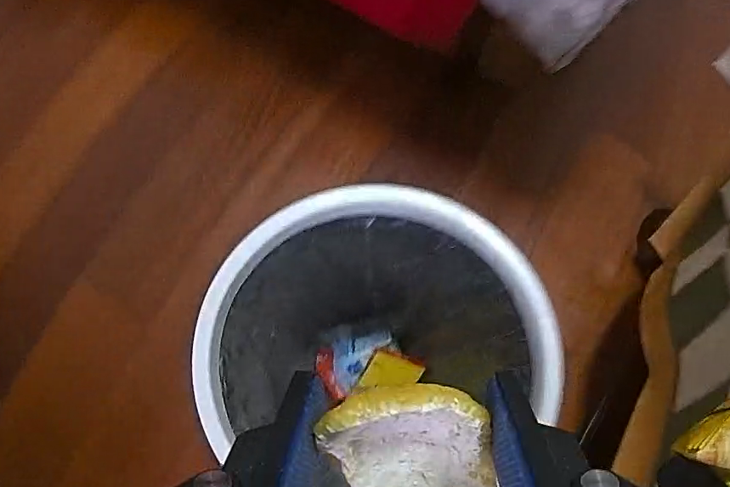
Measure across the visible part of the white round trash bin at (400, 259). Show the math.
True size ≈ 24.5 cm
Edge pixels: (194, 334), (546, 293)
Size in pixels = sqrt((546 - 194)^2 + (334 - 293)^2) = 354 px
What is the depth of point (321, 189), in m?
0.670
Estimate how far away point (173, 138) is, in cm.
66.7
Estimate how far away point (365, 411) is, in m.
0.125
